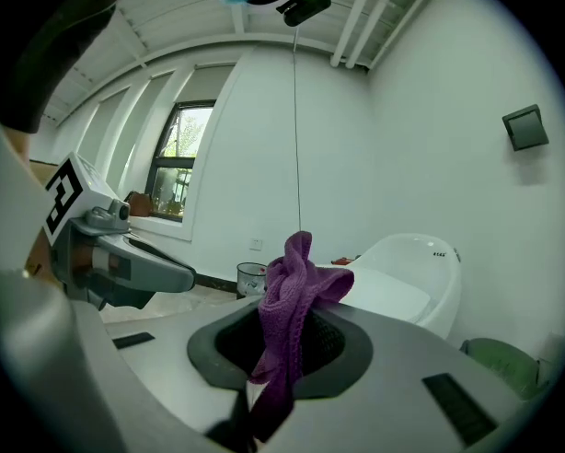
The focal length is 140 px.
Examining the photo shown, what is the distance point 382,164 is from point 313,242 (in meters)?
0.895

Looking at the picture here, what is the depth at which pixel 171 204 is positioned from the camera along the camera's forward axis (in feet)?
4.188

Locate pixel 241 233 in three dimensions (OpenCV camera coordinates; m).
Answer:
(-0.302, 0.051, 1.002)

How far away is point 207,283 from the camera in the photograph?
0.987 m

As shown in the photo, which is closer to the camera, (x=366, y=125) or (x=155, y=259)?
(x=155, y=259)

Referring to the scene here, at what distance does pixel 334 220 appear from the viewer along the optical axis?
103.9 cm

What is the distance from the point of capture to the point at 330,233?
1039 mm

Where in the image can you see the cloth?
[294, 312]

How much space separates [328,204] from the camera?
103.5 cm

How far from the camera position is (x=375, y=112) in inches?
40.16

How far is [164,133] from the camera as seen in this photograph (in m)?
1.128

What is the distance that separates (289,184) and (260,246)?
50.7 cm

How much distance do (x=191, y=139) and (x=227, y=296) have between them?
167.5 centimetres

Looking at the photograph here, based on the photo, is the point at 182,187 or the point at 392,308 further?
the point at 182,187

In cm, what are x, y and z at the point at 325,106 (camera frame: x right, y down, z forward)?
(40.0, -111.6, 102.5)

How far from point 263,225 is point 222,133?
854mm

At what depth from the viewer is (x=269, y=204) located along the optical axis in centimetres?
101.1

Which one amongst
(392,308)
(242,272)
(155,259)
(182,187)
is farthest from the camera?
(182,187)
